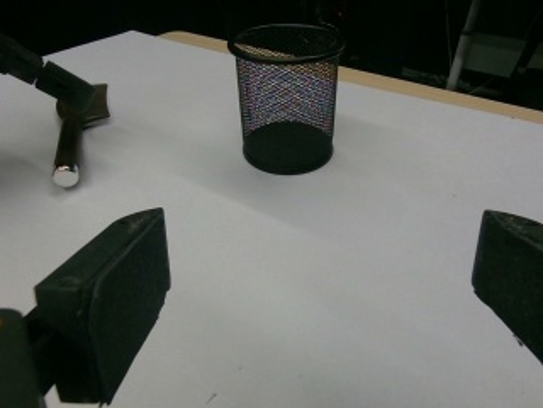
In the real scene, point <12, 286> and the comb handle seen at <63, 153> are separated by 12.4 centimetres, point to point.
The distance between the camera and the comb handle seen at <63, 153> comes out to 31.4 centimetres.
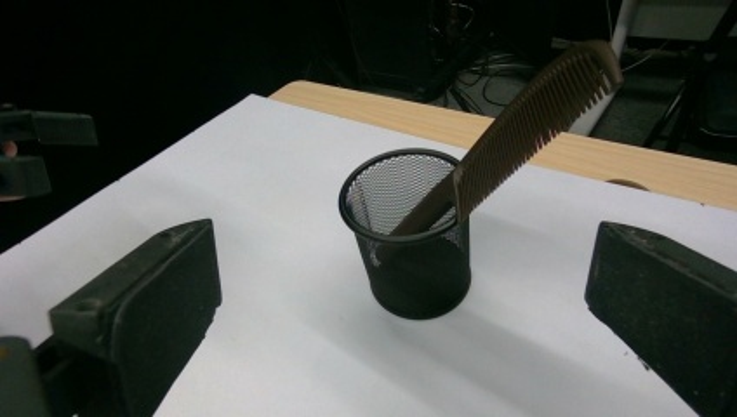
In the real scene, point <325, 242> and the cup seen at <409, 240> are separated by 15.9 centimetres, point to point.
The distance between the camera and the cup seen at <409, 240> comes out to 21.8 centimetres.
